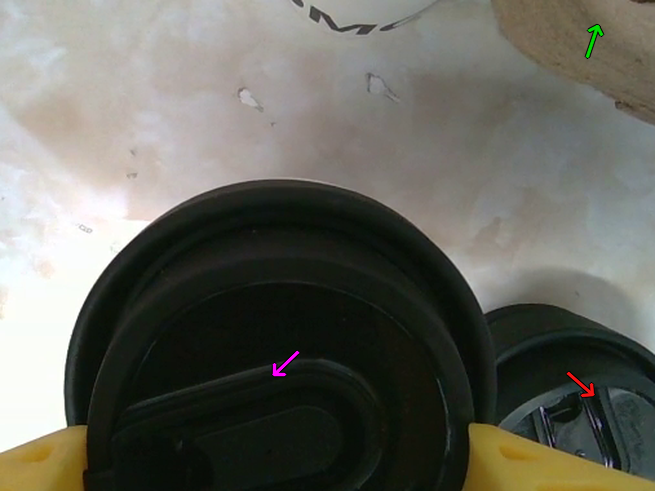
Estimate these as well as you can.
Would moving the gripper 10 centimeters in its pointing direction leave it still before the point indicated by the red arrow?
Nope.
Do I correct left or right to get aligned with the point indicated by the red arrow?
Right.
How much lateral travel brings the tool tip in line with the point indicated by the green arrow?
8.2 centimeters right.
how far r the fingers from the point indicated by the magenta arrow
Approximately 1.8 centimeters.
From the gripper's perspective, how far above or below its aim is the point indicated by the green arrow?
7.1 centimeters up.
